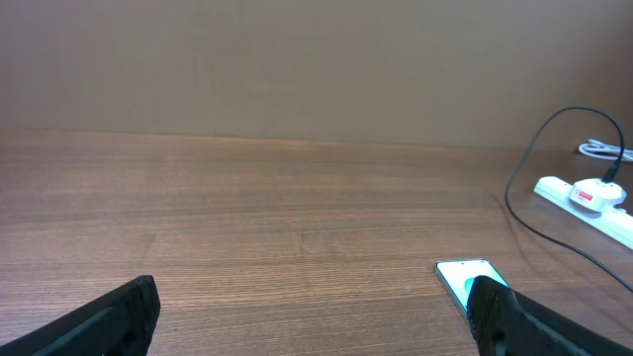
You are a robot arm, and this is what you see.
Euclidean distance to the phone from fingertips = 298 millimetres
